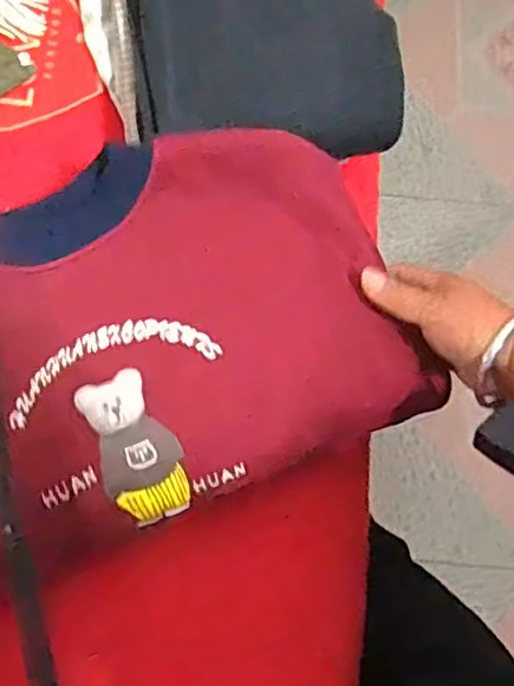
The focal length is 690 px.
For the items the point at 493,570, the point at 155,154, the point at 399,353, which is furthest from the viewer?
the point at 493,570

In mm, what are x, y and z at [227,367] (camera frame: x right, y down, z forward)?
(-21, 15, 472)

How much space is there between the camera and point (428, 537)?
1.179 metres

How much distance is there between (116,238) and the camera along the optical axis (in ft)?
1.515

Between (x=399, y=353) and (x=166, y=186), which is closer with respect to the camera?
(x=166, y=186)

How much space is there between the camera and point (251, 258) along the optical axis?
18.48 inches

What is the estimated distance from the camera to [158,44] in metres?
0.479

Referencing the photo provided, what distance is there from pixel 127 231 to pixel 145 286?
4.0 centimetres

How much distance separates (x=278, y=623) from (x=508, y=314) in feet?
0.903

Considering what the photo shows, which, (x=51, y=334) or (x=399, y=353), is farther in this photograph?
(x=399, y=353)

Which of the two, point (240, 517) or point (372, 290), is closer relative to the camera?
point (372, 290)

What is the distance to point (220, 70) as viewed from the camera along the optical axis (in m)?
0.483

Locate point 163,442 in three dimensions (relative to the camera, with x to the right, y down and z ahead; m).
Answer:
(-0.063, 0.065, 0.465)

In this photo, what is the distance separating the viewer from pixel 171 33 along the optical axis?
479 millimetres

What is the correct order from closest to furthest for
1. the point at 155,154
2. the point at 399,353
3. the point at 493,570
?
the point at 155,154
the point at 399,353
the point at 493,570

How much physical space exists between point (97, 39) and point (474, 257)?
2.864 ft

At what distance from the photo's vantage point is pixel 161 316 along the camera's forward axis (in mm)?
467

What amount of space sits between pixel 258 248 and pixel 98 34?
10.13 inches

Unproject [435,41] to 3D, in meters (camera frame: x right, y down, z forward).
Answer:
(0.341, -0.580, 1.315)

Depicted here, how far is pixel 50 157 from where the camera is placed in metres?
0.556

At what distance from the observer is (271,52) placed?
0.495m

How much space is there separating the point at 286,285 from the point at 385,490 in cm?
76.9

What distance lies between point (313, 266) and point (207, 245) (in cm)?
7.8
